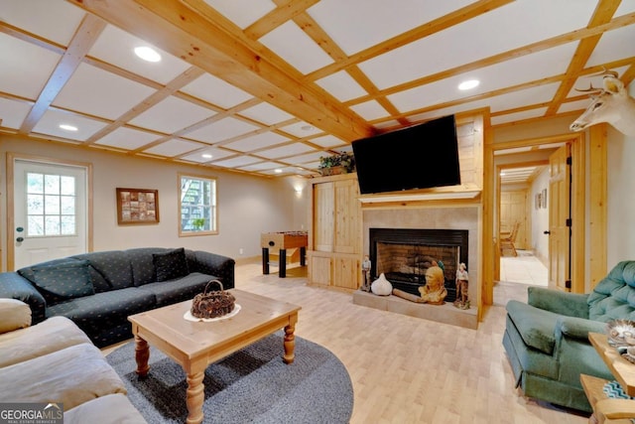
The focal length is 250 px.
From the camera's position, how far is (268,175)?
7.17 m

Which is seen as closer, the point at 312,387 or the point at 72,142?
the point at 312,387

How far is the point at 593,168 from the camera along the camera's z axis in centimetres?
286

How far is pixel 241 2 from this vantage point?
1.48m

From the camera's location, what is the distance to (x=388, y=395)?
1.75 metres

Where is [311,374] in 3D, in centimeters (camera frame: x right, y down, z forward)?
(-5, 127, 196)

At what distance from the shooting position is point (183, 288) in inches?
117

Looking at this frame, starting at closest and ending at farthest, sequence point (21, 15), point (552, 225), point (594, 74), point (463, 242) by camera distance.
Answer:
point (21, 15) < point (594, 74) < point (463, 242) < point (552, 225)

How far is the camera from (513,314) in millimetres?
2033

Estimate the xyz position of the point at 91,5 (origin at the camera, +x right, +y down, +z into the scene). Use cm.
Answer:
(-113, -104, 126)

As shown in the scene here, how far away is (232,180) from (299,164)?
198 cm

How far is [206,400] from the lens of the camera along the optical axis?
1.69 metres

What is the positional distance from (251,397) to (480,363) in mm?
1885

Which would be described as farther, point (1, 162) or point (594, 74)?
point (1, 162)

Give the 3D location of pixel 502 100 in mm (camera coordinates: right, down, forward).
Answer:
(2011, -1208, 2732)

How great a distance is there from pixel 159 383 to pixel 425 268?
3409mm

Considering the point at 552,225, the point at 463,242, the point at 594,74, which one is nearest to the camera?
the point at 594,74

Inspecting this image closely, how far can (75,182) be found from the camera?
425 cm

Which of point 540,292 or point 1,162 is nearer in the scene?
point 540,292

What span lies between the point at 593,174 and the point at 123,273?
564 cm

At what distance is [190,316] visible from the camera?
1.95 meters

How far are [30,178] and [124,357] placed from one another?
3601mm

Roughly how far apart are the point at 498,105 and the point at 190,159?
5254mm
